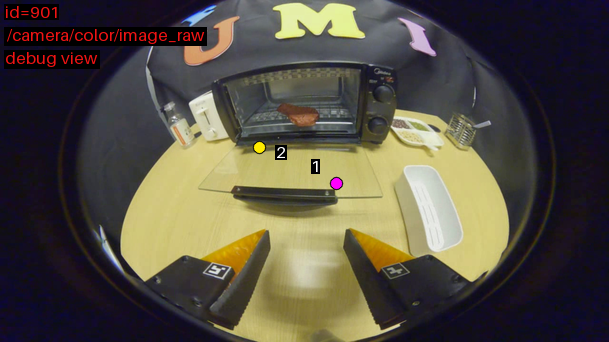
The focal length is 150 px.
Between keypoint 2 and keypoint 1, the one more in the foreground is keypoint 1.
